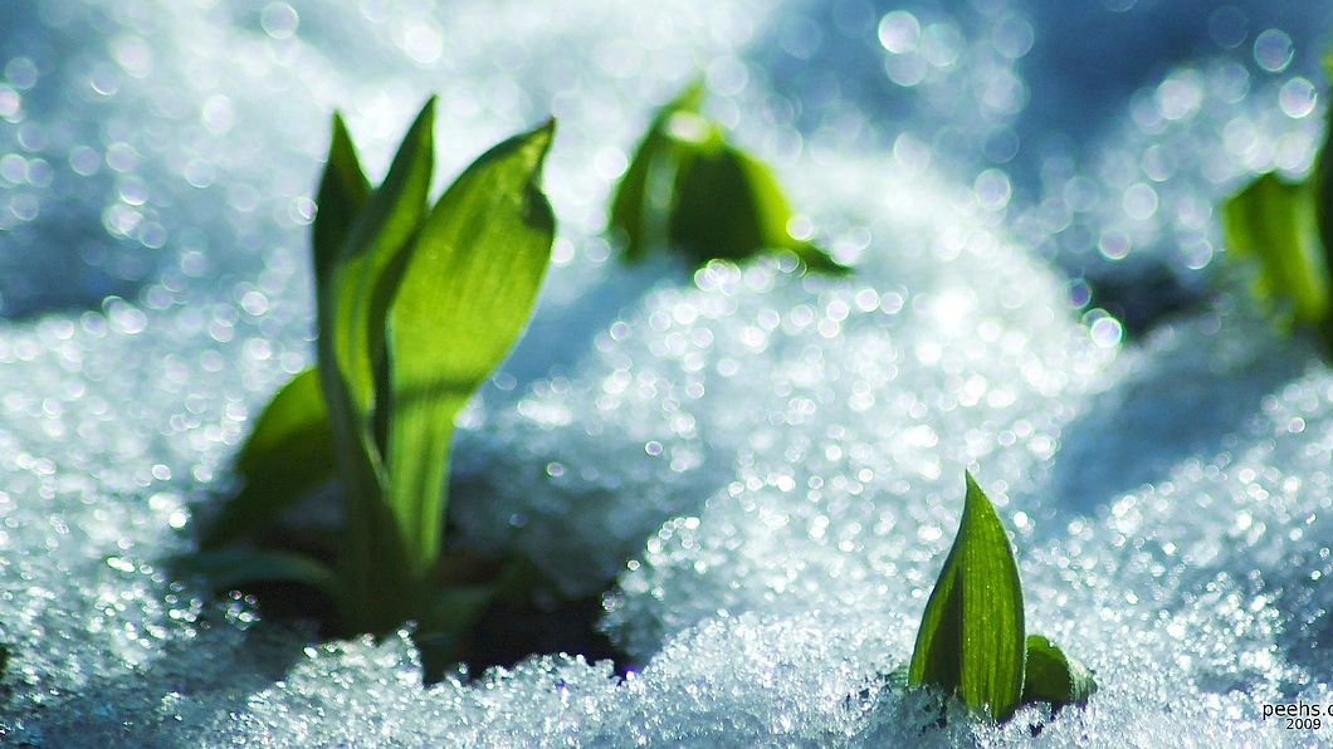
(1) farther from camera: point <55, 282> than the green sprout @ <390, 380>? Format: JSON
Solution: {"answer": true}
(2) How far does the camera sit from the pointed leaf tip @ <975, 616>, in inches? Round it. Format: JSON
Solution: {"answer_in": 11}
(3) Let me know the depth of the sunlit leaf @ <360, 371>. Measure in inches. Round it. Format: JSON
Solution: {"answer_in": 12}
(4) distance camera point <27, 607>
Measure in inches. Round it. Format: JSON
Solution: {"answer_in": 12}
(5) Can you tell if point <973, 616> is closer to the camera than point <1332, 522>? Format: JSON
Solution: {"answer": true}
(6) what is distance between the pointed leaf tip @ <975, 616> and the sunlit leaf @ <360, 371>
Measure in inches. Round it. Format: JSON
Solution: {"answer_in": 4}
